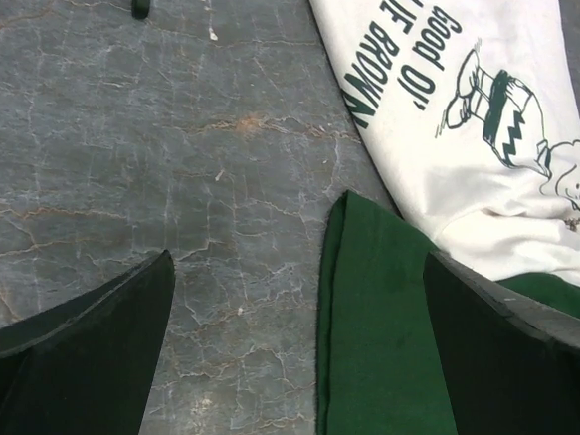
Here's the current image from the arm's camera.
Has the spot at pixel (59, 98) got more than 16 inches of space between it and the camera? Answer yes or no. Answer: No.
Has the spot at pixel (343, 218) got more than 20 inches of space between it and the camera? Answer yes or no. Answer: No.
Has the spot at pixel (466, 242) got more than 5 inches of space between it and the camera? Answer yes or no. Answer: Yes.
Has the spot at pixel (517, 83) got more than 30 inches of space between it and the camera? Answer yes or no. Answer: No.
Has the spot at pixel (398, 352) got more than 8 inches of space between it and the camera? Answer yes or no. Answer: Yes.
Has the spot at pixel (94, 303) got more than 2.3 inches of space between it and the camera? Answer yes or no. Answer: Yes.
